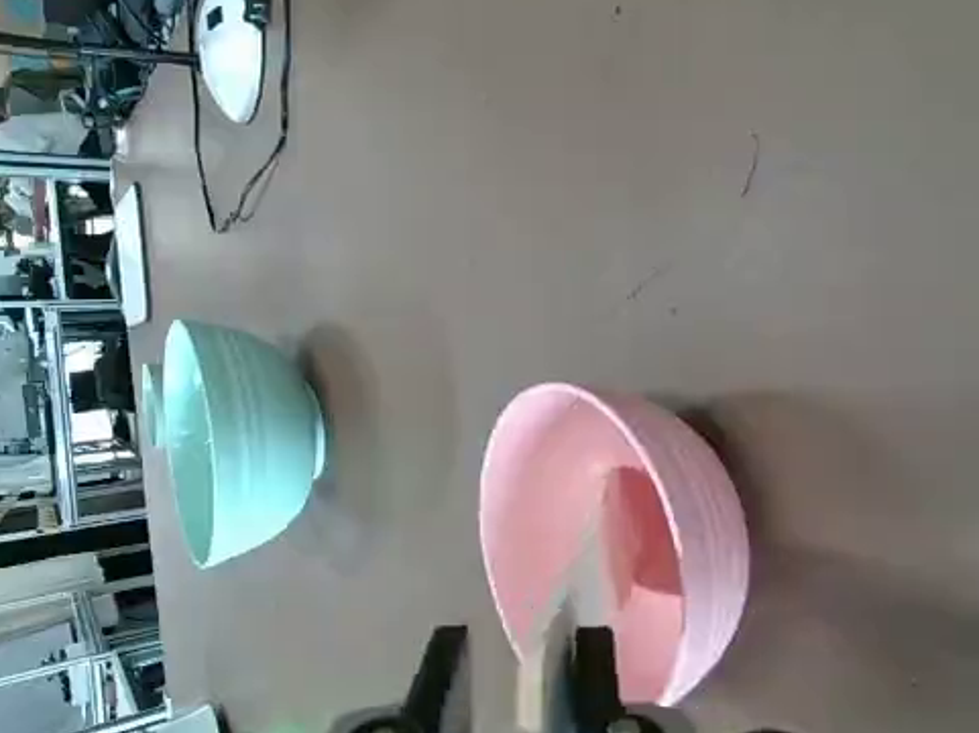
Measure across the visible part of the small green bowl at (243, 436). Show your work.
Actual size ≈ 16.7 cm
Edge pixels: (220, 328), (267, 541)
Size in pixels = √((267 − 220)² + (541 − 328)²) = 218 px
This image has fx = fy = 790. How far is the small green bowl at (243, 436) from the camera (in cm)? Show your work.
Distance = focal length × actual size ÷ size in pixels = 790 × 16.7 ÷ 218 = 60.5 cm
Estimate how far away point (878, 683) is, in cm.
24.0
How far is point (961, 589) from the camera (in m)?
0.216
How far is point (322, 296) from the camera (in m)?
0.623
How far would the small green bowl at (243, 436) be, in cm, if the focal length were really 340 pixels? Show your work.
Distance = focal length × actual size ÷ size in pixels = 340 × 16.7 ÷ 218 = 26.0 cm
